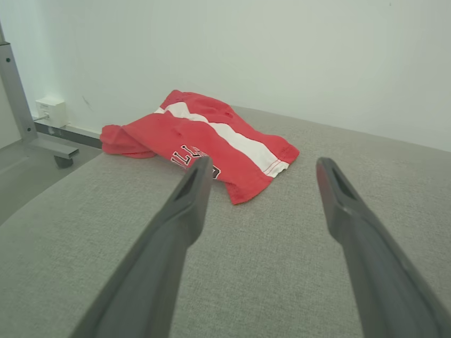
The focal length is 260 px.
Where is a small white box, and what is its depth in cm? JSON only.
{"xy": [50, 105], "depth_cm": 87.5}
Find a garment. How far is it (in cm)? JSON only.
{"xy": [194, 128], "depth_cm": 34.6}
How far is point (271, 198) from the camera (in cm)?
29.8
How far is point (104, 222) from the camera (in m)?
0.257
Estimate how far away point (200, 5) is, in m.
0.657
